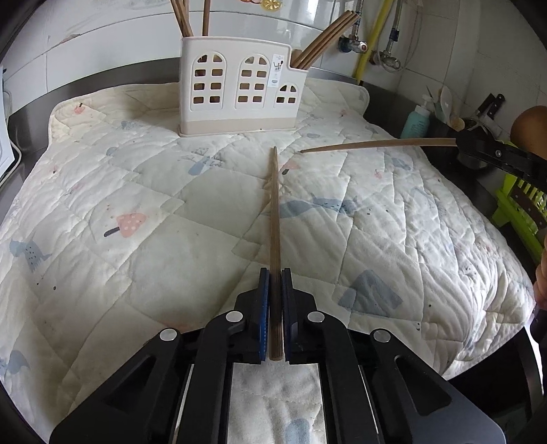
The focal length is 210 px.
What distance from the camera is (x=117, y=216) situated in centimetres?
14.3

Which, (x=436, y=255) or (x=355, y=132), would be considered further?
(x=355, y=132)

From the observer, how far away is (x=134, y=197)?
0.163m

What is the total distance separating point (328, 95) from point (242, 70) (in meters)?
0.308

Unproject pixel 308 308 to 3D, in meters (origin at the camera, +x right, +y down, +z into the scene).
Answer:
(0.015, 0.038, 0.087)

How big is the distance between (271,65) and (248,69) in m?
0.034

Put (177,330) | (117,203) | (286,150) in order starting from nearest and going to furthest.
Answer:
(177,330) < (117,203) < (286,150)

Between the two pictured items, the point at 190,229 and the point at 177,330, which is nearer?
the point at 177,330

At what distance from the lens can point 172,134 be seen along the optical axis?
10.47 inches

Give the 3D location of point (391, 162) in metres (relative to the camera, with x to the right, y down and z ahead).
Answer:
(0.197, -0.099, 0.311)

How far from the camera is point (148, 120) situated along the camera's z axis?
30.2 centimetres

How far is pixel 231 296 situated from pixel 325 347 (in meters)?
0.070

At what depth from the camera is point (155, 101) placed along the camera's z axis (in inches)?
12.57

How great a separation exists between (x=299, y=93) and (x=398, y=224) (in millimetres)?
251

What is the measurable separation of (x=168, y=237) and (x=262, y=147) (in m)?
0.176

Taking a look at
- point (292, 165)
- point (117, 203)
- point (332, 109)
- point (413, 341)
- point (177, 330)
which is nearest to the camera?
point (177, 330)

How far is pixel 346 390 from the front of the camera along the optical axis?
0.141 ft

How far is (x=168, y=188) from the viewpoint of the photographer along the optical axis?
0.584 ft

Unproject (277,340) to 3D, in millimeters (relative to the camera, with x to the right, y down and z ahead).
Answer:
(2, 60, 97)

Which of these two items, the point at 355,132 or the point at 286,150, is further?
the point at 355,132

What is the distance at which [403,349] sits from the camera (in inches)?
2.14

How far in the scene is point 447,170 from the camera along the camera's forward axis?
0.412 meters

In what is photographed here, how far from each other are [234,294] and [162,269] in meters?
0.050
